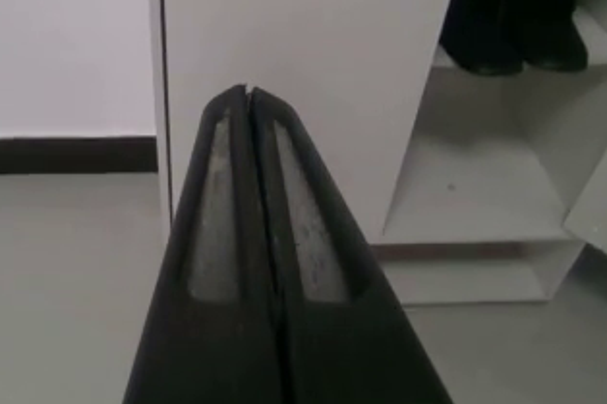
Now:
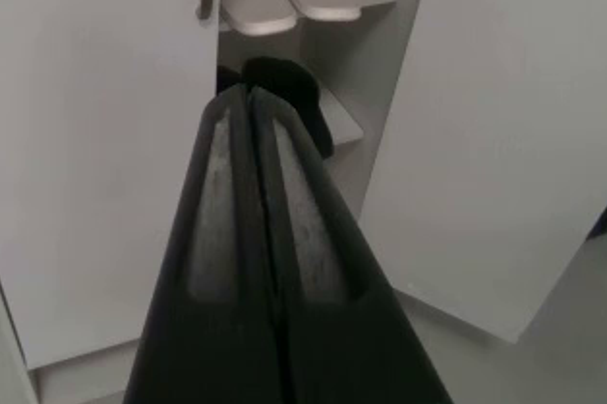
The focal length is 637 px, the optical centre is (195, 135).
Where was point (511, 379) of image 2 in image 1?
out of view
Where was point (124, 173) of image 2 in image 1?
[344, 9]
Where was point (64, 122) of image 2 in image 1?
out of view
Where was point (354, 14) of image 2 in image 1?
out of view
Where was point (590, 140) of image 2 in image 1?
out of view
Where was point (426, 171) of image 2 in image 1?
out of view
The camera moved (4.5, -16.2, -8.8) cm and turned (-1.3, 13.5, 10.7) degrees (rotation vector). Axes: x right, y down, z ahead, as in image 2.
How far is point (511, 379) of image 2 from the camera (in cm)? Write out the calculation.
Same point in image 1: out of view, so can't triangulate
Depth by eye ≈ 96.4 cm
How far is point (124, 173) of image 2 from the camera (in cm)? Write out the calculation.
Same point in image 1: (344, 9)
Lens distortion: small
With the camera's turn undone = (344, 9) rotated by (1.3, -13.5, -10.7) degrees = (166, -14)
Disparity in y = -14 - 173 = -187 px
Pixels from centre = -14 - 135 = -149 px
Depth = (focal length × move down - pixels from centre × move ahead) / disparity = (637 × (-16.2) - (-149) × (-8.8)) / (-187) = (-10319.4 - 1311.2) / (-187) = -11630.6 / (-187) = 62.2 cm
